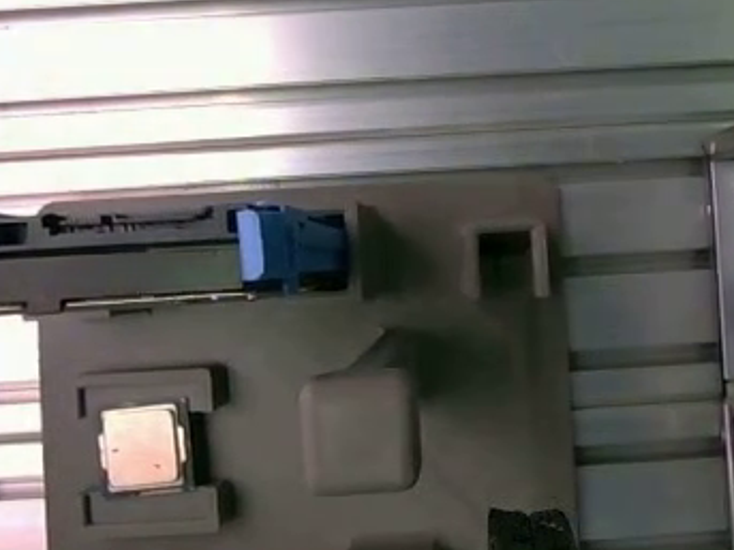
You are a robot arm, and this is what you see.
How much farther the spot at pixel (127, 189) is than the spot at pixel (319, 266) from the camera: 10cm.
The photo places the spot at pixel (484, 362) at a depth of 35cm.
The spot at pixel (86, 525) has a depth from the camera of 36cm.
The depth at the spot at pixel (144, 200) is 37cm.
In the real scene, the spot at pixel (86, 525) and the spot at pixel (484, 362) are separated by 17cm, point to point.
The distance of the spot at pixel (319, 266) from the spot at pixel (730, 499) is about 20cm.
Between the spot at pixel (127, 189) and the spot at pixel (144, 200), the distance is 1cm.
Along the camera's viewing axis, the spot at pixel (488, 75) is 35cm out.
